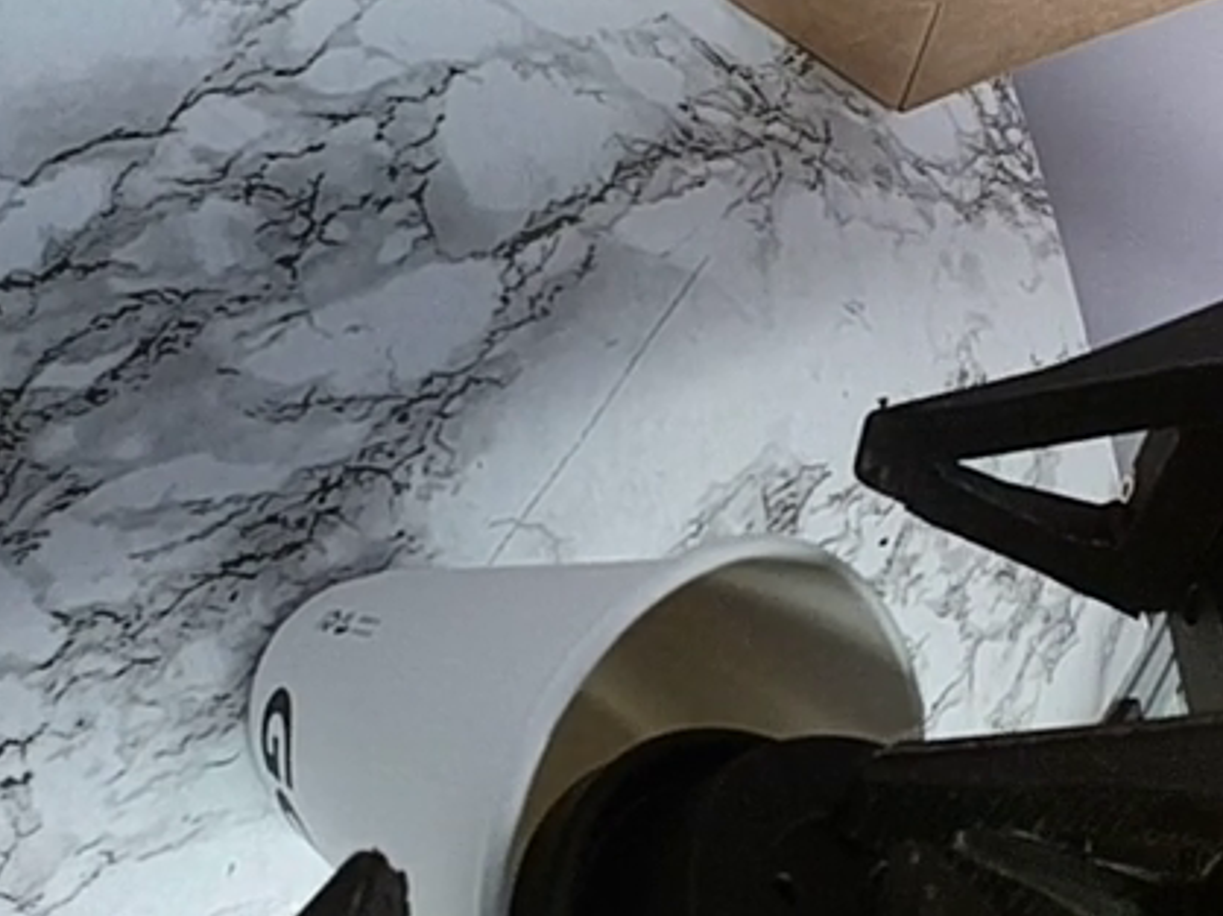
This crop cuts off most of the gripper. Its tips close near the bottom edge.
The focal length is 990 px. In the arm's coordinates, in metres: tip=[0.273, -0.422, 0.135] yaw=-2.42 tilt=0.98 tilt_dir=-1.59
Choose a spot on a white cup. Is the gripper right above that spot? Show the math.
White cup: at (428, 706)
Spot straight below the gripper: (641, 896)
Error right in the picture ≈ -0.004 m
Error up in the picture ≈ 0.018 m
Picture right, in the arm's axes = (cos(yaw), sin(yaw)) = (cos(-2.42), sin(-2.42)) = (-0.751, -0.661)
Picture up, in the arm's axes = (-sin(yaw), cos(yaw)) = (0.661, -0.751)
Move = error right × picture right + error up × picture up = -0.004 × (-0.751, -0.661) + 0.018 × (0.661, -0.751) = (0.015, -0.011) m
Target = tip + move = (0.273, -0.422) + (0.015, -0.011) = (0.288, -0.433) m
Distance to move = √(0.015² + (-0.011)²) = 0.019 m
Lined up (within 0.02 m)? 0.019 < 0.02, so yes
